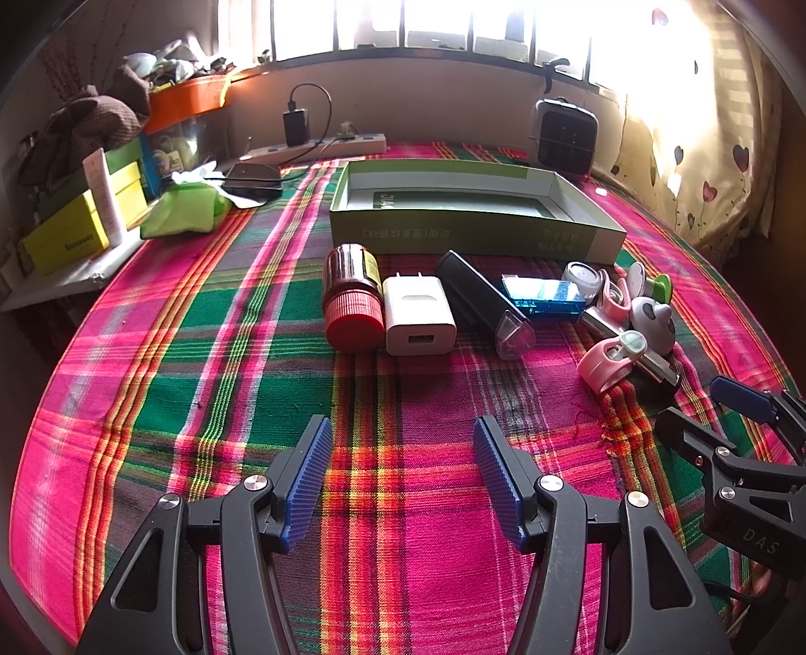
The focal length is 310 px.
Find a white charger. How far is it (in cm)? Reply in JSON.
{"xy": [418, 315], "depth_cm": 14.2}
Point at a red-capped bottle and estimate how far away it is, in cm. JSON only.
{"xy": [351, 298], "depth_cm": 13.8}
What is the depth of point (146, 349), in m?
0.151
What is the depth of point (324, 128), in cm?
53.0
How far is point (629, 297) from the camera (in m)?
0.165
